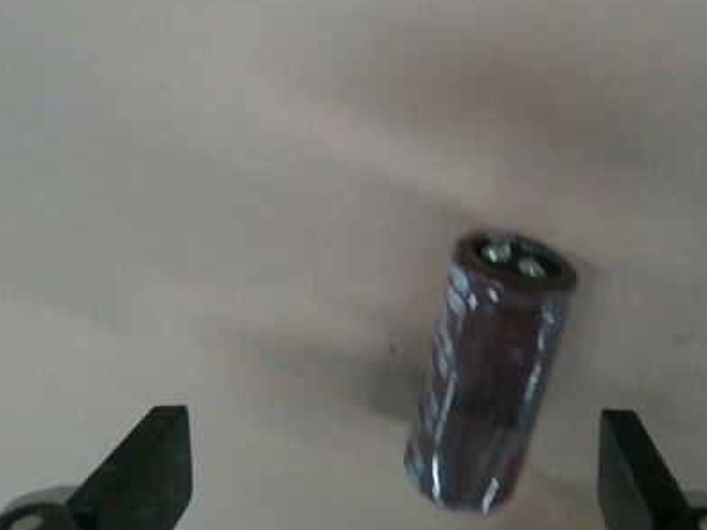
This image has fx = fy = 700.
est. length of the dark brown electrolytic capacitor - 0.068 metres.
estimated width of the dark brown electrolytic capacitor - 0.028 metres.
